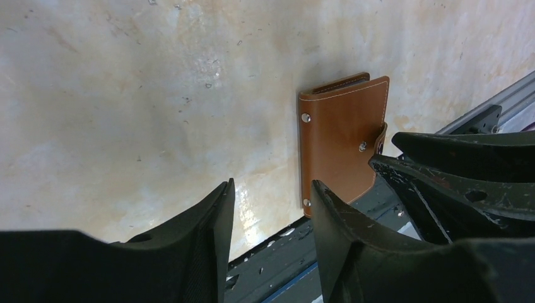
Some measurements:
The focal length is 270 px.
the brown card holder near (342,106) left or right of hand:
right
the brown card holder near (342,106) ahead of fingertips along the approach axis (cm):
6.6
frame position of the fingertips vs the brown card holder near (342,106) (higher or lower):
lower
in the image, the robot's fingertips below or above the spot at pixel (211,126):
below
